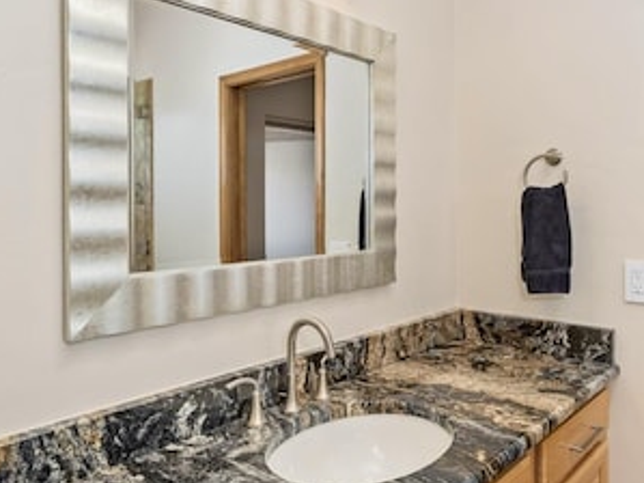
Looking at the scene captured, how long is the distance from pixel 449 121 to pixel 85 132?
125 cm

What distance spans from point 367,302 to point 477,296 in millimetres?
486

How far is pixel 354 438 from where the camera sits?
4.45 ft

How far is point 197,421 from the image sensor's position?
4.07ft

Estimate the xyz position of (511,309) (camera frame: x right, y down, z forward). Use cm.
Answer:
(64, 22, 183)

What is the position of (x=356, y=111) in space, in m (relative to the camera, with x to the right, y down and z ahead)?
(0.11, -0.38, 1.60)

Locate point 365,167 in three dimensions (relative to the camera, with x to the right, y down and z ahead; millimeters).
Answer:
(136, -224, 1631)

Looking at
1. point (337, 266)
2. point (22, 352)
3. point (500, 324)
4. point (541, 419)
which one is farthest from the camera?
point (500, 324)

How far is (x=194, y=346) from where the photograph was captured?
4.15ft

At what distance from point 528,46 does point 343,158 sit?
0.74 metres

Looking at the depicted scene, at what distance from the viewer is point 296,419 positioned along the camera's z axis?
4.27 ft

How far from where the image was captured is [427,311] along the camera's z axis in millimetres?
1863

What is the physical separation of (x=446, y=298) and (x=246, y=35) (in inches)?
43.8

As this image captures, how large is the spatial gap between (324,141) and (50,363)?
0.84 meters

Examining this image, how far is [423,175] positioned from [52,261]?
3.76 ft

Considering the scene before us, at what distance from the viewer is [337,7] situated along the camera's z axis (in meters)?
1.51

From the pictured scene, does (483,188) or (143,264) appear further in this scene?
(483,188)

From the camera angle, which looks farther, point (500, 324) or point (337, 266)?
point (500, 324)

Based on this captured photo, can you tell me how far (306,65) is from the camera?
1.46m

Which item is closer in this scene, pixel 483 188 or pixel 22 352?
pixel 22 352

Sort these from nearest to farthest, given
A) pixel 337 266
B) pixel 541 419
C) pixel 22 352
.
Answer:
pixel 22 352, pixel 541 419, pixel 337 266

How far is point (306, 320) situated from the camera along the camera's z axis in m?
1.29

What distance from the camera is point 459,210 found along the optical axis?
1.95m
